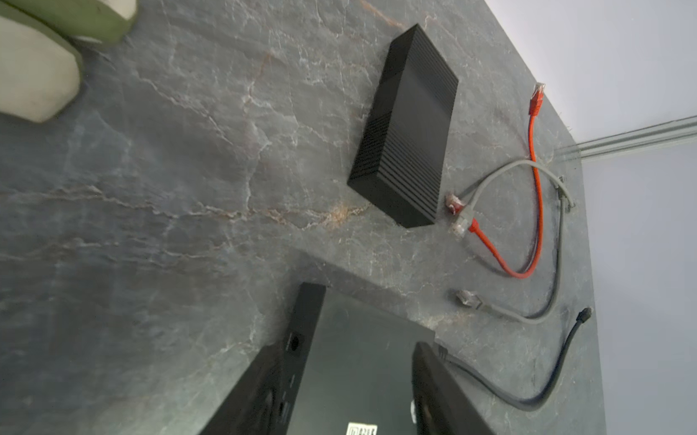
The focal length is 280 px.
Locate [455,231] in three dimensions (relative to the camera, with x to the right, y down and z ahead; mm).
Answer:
(88, 10, 236)

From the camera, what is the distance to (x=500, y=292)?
1.072 ft

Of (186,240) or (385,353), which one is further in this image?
(385,353)

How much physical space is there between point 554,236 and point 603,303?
287 mm

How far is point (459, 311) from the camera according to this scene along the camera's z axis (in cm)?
27.1

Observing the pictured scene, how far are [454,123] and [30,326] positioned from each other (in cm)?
33.0

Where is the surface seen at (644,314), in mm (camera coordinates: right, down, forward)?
(598, 182, 597)

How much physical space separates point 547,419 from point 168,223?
0.478 meters

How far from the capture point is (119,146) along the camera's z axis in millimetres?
115

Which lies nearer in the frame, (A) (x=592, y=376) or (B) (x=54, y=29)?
(B) (x=54, y=29)

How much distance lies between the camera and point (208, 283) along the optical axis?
13.3 cm

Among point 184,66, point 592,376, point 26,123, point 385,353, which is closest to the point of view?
point 26,123

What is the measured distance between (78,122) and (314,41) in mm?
140

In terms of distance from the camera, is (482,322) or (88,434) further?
(482,322)

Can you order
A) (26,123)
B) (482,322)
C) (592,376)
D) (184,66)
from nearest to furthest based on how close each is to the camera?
(26,123)
(184,66)
(482,322)
(592,376)

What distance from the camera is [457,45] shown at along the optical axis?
0.324 meters

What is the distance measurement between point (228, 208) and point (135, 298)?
0.169 feet

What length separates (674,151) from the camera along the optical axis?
0.625 m

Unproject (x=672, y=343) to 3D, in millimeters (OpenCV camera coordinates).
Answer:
(621, 224, 570)

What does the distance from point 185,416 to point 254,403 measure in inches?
3.26

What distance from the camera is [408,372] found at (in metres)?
0.181

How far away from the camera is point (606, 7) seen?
0.416 meters

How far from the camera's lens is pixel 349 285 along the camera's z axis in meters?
0.188
